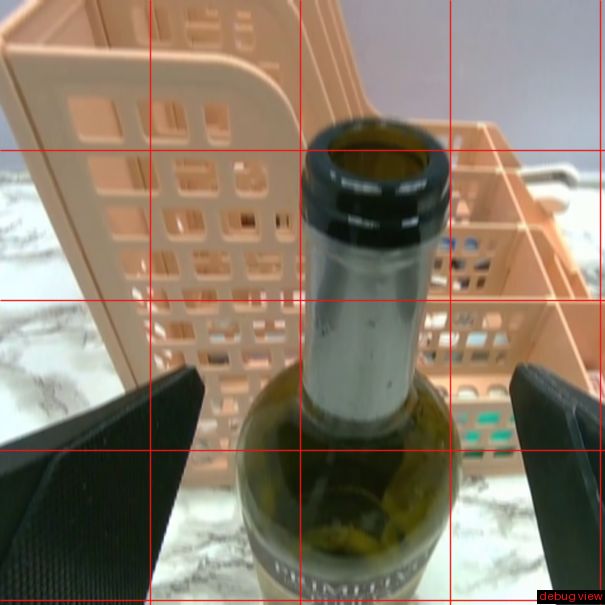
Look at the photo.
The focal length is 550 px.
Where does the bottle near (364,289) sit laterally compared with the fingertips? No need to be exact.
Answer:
4 mm to the right, more or less.
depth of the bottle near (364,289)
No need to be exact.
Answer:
106 mm, roughly.
